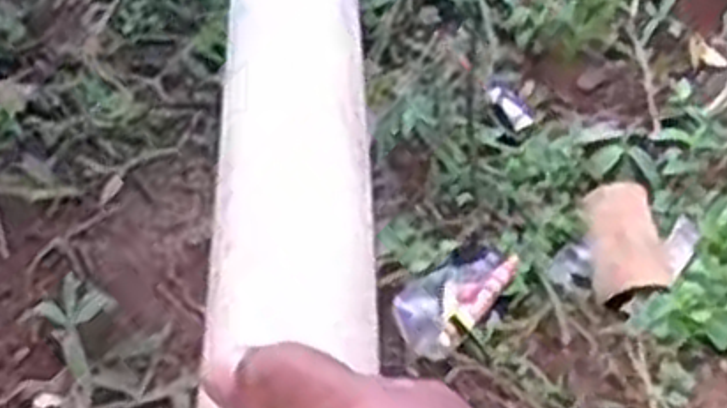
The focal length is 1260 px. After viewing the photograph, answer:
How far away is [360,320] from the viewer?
46.6cm

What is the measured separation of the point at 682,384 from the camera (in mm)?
816

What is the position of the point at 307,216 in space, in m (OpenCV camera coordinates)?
(-0.022, 0.005, 0.494)

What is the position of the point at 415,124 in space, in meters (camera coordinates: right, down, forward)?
(0.040, -0.061, 0.966)

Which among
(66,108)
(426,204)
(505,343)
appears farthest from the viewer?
(66,108)

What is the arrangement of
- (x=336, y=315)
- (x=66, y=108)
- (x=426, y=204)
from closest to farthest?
1. (x=336, y=315)
2. (x=426, y=204)
3. (x=66, y=108)

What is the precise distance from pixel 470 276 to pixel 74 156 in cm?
33.3

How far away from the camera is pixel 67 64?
1.08 m

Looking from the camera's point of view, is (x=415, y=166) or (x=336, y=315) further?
(x=415, y=166)

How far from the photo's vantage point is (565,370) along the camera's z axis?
0.83m

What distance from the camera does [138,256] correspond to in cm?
90.5

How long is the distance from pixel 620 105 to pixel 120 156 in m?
0.42

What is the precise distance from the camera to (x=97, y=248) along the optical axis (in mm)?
911

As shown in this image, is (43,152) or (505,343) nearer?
(505,343)

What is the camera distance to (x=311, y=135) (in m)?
0.53

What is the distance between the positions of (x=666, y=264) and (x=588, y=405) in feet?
0.47

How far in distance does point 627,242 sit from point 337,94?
421 millimetres

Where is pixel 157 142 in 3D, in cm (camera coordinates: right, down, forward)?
(-16.7, -5.0, 101.5)

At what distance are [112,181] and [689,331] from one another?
44.0 centimetres

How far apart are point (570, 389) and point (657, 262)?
13.9cm

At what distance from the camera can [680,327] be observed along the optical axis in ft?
2.81

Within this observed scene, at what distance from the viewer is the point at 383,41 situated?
1120mm

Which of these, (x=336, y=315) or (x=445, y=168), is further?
(x=445, y=168)
